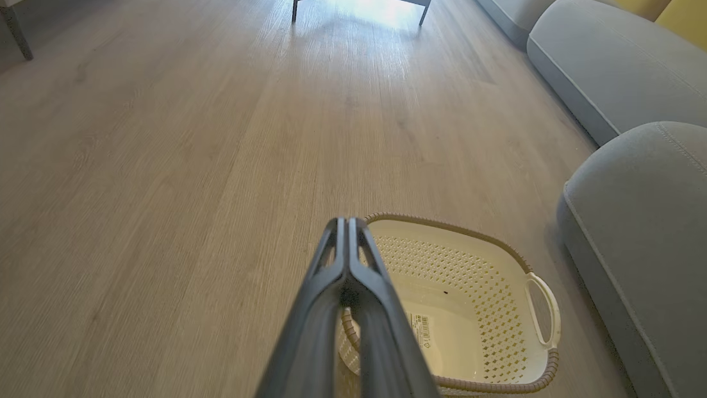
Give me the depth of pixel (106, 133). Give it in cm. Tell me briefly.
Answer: 69.7 centimetres.
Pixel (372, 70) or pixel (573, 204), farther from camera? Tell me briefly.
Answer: Pixel (372, 70).
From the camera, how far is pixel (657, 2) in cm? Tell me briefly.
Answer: Approximately 140.1 centimetres.
